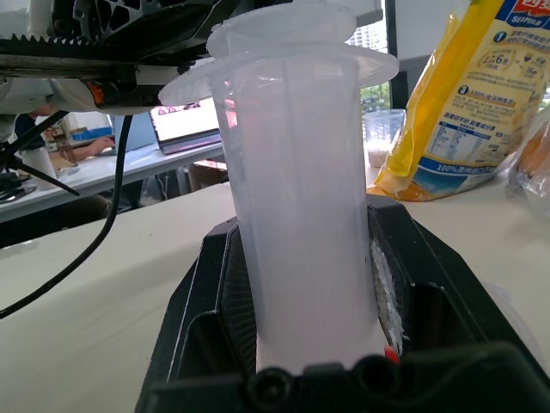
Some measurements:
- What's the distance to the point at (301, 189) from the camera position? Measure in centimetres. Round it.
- roughly 8 cm
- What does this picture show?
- Black gripper jaws hold a translucent white plastic tube with a wide rim over a pale table, with a yellow bag and a laptop in the background.
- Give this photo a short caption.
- Gripper holding a translucent plastic tube
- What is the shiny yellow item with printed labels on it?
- It is a plastic package with a blue and white printed label.
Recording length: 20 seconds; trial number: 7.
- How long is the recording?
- 20 seconds
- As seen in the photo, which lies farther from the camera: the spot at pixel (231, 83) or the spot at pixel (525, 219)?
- the spot at pixel (525, 219)
